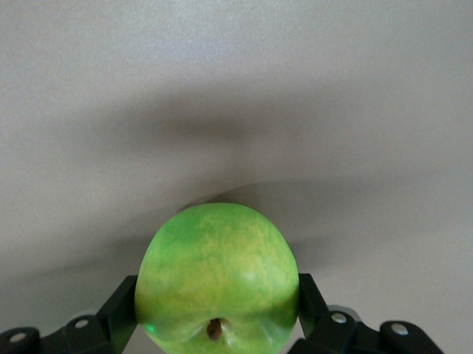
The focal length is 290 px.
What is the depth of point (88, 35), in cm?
13.5
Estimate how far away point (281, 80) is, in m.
0.148
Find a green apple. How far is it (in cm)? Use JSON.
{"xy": [217, 291], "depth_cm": 11.2}
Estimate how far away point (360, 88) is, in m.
0.151
